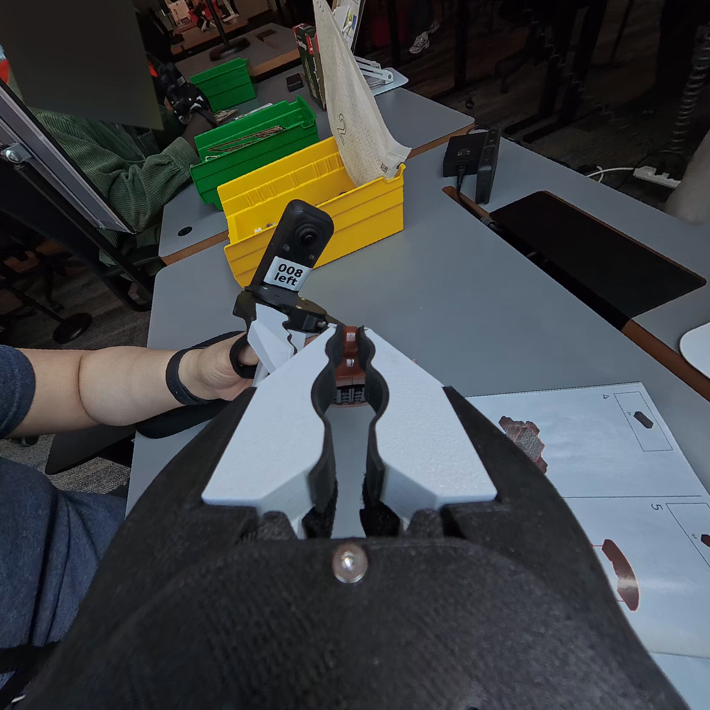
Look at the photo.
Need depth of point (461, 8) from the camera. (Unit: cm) 210.8 centimeters
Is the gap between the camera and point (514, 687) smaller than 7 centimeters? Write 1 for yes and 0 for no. 1
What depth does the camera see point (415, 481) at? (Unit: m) 0.067 meters
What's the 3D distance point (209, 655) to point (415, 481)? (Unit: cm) 4.4 centimeters
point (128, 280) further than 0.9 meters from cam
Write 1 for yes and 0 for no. 1
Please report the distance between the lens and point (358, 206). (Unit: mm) 439 millimeters
